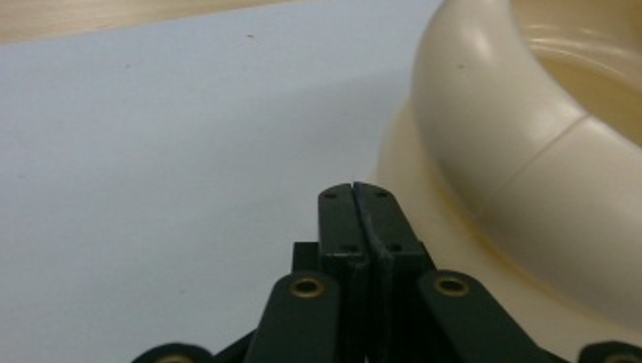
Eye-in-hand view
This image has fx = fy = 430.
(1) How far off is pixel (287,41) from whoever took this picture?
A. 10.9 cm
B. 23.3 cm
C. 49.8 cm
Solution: B. 23.3 cm
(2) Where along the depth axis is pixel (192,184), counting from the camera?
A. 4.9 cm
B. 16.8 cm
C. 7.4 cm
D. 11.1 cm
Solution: B. 16.8 cm
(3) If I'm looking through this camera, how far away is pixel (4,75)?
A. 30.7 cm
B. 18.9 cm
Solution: B. 18.9 cm
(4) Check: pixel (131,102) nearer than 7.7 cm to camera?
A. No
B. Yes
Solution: A. No
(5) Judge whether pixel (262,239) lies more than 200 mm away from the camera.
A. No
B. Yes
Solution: A. No
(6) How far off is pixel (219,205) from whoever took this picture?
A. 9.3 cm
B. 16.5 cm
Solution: B. 16.5 cm
